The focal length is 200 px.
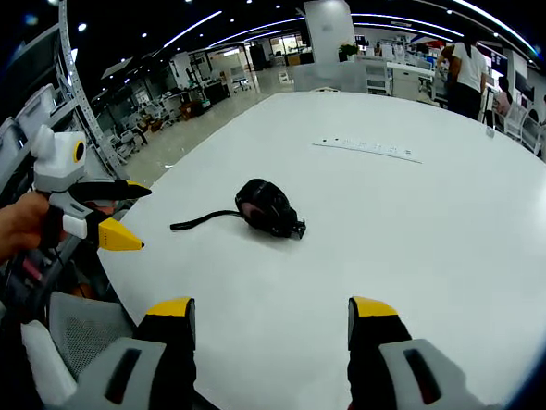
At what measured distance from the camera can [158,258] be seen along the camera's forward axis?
0.339 m

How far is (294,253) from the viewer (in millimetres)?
289

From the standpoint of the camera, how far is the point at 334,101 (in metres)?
0.753

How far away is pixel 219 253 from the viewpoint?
1.049 feet

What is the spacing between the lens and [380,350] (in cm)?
4.6

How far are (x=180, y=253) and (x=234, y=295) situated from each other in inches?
5.88

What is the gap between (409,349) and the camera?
41 millimetres

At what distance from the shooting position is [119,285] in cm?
30.7

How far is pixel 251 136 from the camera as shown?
2.054 feet

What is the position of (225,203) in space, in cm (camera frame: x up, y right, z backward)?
(0.4, -10.1, -41.0)

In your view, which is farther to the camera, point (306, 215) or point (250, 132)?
point (250, 132)

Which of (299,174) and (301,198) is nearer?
(301,198)

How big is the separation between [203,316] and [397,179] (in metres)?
0.436

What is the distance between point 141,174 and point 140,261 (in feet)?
9.842

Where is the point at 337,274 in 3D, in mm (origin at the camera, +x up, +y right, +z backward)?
(-96, 89, -249)

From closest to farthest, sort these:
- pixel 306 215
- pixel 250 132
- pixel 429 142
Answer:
pixel 306 215 < pixel 429 142 < pixel 250 132

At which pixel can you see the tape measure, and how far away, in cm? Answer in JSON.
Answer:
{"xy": [268, 208], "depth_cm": 27.5}

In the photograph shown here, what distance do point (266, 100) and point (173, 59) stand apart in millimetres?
5707
